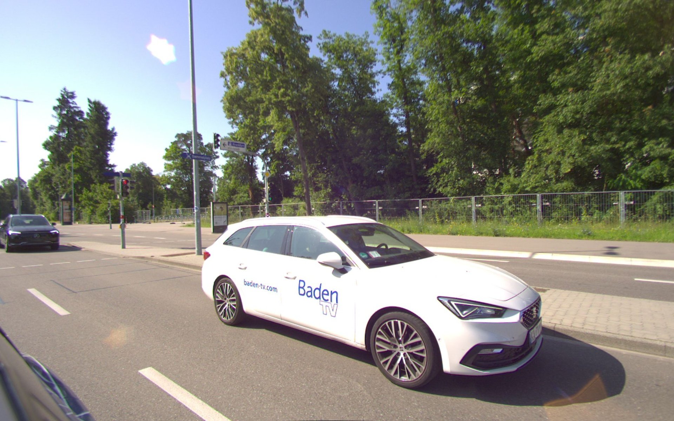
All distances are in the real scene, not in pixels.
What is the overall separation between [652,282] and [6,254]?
866 inches

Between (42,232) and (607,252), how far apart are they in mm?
22985

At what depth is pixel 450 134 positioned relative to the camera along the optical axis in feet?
76.3

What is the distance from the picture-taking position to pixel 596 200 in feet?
63.3

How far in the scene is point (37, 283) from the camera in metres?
8.00

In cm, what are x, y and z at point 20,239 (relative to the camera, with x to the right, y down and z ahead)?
(-1392, 129, 1566)

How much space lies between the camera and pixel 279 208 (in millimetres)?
34968

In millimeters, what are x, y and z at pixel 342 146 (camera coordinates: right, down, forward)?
(959, -5301, 30381)

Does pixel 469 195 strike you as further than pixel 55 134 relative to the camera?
No

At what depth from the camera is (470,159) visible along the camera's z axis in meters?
23.4

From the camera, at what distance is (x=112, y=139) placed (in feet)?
236

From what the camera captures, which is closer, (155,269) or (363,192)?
(155,269)

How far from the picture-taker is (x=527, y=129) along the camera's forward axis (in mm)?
25884

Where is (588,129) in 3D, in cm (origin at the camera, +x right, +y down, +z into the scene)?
(1428, -431, 1946)

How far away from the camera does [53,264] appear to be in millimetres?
11345

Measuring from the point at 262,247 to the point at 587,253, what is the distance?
1121 centimetres

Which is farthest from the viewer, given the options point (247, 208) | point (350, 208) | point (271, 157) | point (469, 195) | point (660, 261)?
point (247, 208)

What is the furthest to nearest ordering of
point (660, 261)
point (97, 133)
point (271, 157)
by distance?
point (97, 133) > point (271, 157) > point (660, 261)

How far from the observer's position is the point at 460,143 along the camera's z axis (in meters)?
23.6

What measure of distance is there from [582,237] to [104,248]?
861 inches

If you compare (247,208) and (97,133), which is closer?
(247,208)

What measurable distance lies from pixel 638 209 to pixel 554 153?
6.52 m

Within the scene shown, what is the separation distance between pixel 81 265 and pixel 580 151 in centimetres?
2287
